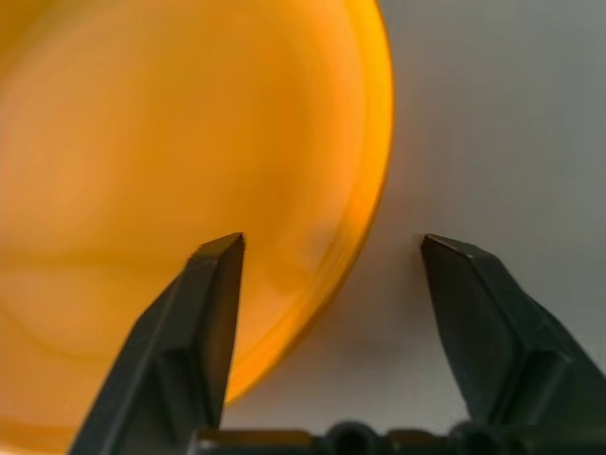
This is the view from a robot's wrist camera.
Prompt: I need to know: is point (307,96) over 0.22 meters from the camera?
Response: No

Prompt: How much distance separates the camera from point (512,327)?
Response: About 0.066 meters

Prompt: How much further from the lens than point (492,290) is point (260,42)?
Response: About 0.056 meters

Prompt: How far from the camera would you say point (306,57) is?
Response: About 0.119 meters

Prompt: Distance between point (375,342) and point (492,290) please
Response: About 0.034 meters

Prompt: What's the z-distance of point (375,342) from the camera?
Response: About 0.096 meters

